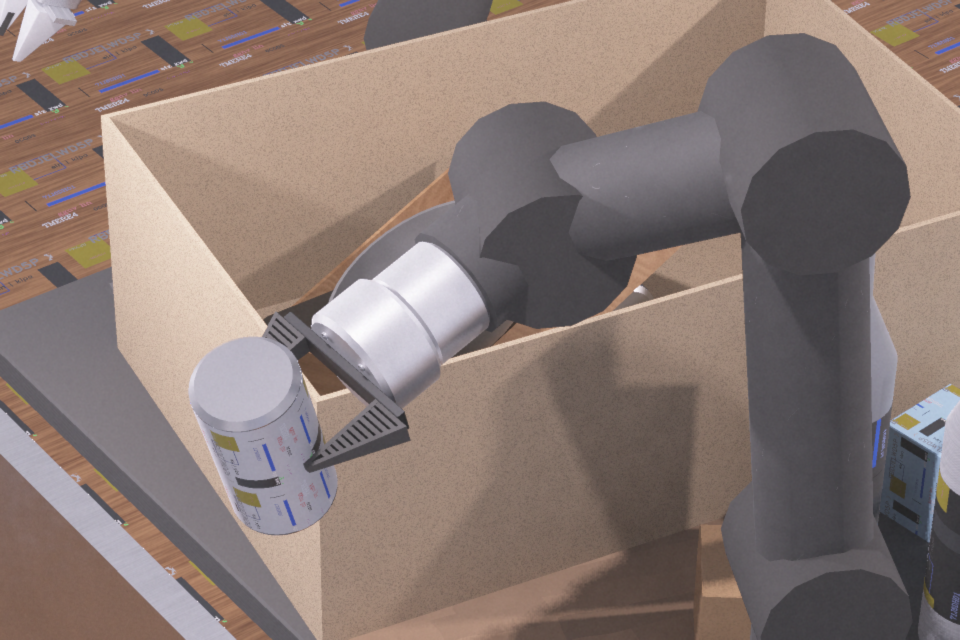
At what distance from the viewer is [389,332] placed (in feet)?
5.689

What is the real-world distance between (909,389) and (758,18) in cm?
41.8

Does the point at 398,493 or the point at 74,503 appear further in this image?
the point at 398,493

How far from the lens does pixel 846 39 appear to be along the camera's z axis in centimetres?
240.0

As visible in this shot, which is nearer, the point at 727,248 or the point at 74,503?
the point at 74,503

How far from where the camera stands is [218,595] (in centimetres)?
354.7

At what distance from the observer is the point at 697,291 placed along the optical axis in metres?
2.080

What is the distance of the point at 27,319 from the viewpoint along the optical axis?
2.416 meters

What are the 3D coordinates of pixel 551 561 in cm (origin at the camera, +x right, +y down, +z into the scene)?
(5.2, 17.7, 216.0)

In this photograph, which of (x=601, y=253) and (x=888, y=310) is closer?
(x=601, y=253)

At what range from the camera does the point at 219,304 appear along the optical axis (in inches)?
83.03

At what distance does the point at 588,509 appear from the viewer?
7.050ft

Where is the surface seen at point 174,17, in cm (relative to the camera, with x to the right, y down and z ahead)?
(-48.2, -47.7, 466.1)

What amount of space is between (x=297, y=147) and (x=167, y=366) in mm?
215

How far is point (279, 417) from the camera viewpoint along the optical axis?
168.2 cm

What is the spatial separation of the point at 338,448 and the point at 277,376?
6.4 centimetres

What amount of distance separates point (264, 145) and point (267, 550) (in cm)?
35.6
